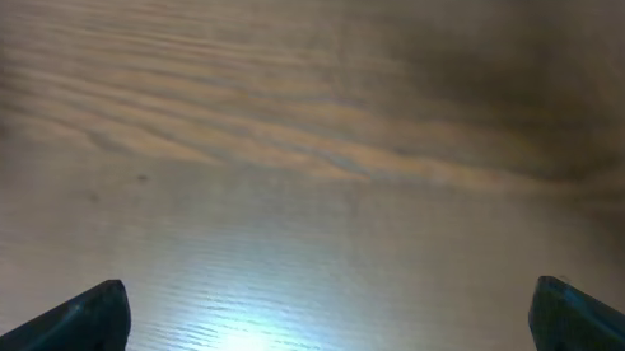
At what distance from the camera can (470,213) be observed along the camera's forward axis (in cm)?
27.3

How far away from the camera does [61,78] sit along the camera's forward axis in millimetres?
317

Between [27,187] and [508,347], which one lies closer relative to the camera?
[508,347]

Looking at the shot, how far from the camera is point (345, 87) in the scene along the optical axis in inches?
11.44

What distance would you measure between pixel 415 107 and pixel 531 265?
12.9 centimetres

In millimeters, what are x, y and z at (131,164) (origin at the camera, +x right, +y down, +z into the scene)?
(-131, -8, 304)

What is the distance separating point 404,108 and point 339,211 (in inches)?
3.32

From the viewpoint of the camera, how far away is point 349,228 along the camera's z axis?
28.2 centimetres

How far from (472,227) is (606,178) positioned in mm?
93

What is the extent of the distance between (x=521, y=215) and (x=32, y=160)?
13.88 inches

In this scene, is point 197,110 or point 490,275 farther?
point 197,110

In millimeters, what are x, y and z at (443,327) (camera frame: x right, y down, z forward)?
(86, 99, 269)

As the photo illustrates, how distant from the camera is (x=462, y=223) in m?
0.273

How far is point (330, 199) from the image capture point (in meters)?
0.285

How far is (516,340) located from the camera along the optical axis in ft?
0.861

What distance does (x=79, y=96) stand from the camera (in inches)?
12.37

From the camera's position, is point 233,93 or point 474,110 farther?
point 233,93

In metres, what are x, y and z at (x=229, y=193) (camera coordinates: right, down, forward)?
(-0.058, 0.013, 0.294)

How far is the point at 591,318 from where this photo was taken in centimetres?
7.4

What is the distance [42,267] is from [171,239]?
9.8 centimetres

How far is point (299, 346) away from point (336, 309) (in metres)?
0.035
